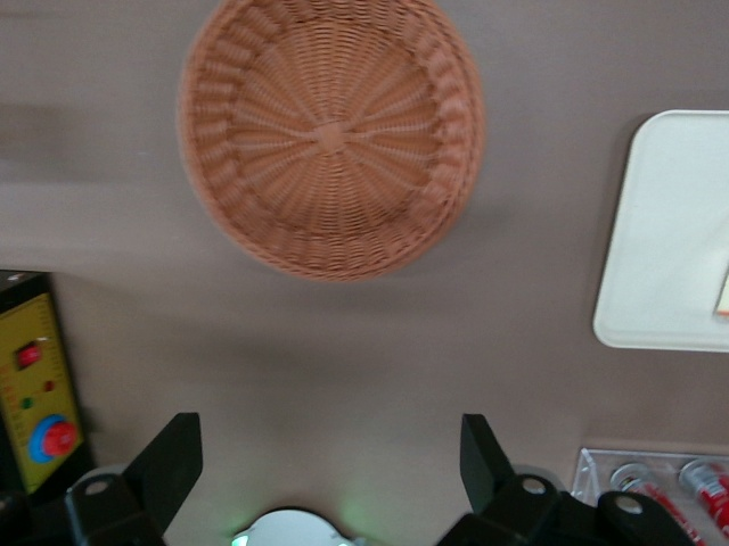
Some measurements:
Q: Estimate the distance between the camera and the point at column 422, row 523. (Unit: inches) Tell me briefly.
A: 25.7 inches.
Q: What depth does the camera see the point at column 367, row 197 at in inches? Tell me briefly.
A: Maybe 19.0 inches.
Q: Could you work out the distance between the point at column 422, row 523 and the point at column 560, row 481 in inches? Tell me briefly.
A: Looks like 8.3 inches.
